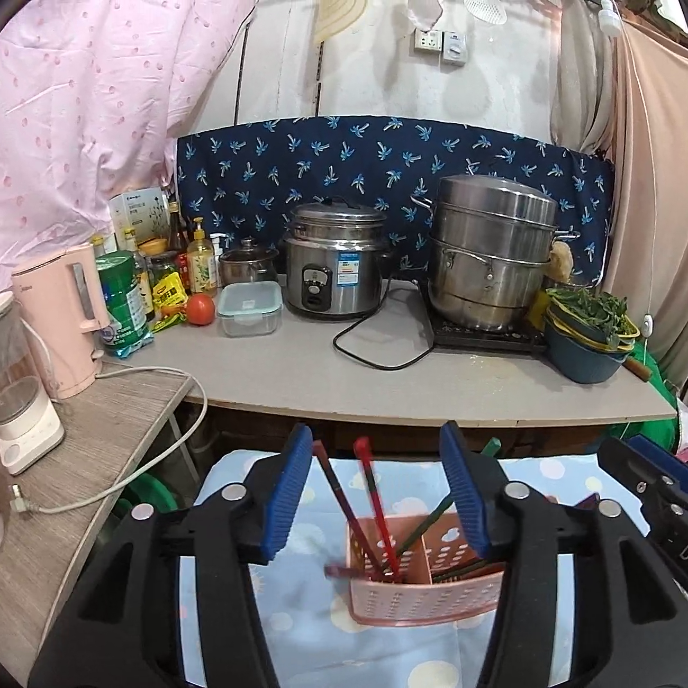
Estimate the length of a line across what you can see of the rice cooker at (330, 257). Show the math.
Physical span ~ 24.7 cm
Endpoints: (286, 259), (390, 256)
Span in the image = sqrt((390 - 286)**2 + (259 - 256)**2) = 104 px
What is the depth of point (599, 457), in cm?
13.8
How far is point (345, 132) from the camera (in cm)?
79.2
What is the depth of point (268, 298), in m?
0.705
